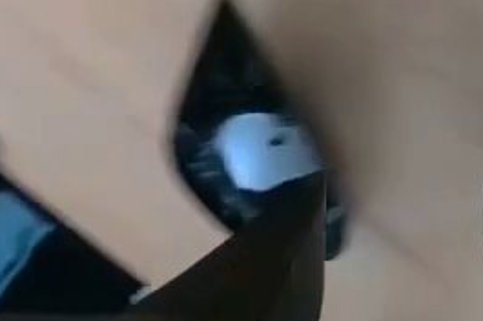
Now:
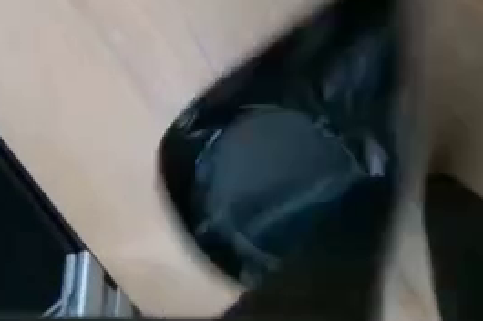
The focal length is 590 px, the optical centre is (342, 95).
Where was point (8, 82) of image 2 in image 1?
[46, 160]
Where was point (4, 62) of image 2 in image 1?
[39, 145]
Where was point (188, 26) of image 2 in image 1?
[157, 71]
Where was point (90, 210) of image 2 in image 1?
[140, 246]
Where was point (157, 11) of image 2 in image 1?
[132, 67]
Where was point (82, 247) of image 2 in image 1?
[145, 281]
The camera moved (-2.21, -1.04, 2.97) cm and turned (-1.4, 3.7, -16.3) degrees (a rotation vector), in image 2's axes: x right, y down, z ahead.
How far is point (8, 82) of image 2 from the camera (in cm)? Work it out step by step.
Same point in image 1: (46, 160)
Lens distortion: small
With the camera's turn undone = (46, 160) rotated by (1.4, -3.7, 16.3) degrees = (-7, 54)
Parallax in y = 54 - 82 = -28 px
Pixels from centre = 54 - 95 = -41 px
Depth = (focal length * move down - pixels from centre * move ahead) / parallax = (590 * (-1.04) - (-41) * 2.97) / (-28) = (-613.6 - (-121.77)) / (-28) = -491.83 / (-28) = 17.6 cm
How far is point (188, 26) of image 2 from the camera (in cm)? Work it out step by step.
Same point in image 1: (157, 71)
Lens distortion: small
With the camera's turn undone = (157, 71) rotated by (1.4, -3.7, 16.3) degrees = (131, -2)
Parallax in x = 131 - 188 = -57 px
Pixels from centre = 131 - 342 = -211 px
Depth = (focal length * move right - pixels from centre * move ahead) / parallax = (590 * (-2.21) - (-211) * 2.97) / (-57) = (-1303.9 - (-626.67)) / (-57) = -677.23 / (-57) = 11.9 cm
